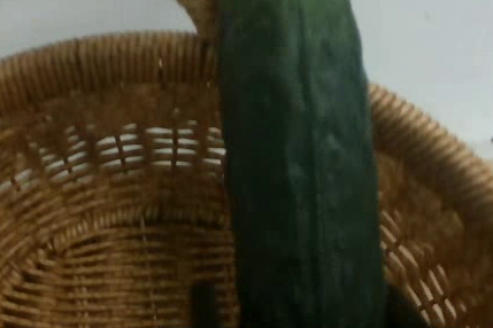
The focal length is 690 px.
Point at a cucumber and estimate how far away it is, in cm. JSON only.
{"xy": [297, 122], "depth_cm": 14.5}
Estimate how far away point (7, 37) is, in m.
0.326
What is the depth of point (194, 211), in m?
0.272
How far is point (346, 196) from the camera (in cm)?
14.8
